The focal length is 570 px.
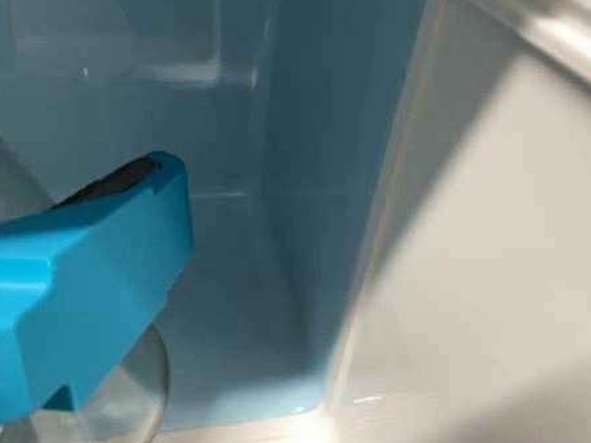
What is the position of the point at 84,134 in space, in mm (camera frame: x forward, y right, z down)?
(224, -83, -34)

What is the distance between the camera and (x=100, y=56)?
8.38 inches

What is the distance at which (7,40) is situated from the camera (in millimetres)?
201

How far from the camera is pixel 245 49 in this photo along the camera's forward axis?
0.731 ft

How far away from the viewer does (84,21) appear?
8.06 inches

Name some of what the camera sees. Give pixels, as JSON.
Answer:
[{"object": "chamber floor", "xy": [241, 358]}]

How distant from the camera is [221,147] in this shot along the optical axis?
0.794 feet

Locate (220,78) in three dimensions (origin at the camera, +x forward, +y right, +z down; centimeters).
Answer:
(22.7, -3.0, -5.7)

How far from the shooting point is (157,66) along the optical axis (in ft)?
0.721

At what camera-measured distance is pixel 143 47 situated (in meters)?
0.215

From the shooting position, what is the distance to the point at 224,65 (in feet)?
0.737
